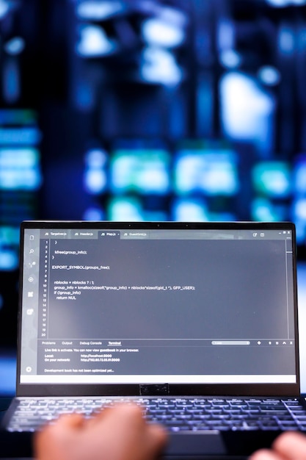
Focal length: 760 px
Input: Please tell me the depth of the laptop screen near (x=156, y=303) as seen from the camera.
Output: Around 0.88 m.
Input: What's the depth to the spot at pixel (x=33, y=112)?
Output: Close to 1.21 m.
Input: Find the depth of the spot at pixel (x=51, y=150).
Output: Looks like 1.21 m.
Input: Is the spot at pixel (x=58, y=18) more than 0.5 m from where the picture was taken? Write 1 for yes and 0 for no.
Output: 1
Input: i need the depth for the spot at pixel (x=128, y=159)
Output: Estimated at 1.21 m.
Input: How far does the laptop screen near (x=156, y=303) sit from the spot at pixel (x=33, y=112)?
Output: It comes to 0.47 m.
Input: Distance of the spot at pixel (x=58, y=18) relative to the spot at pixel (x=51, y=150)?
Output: Somewhere around 0.21 m.
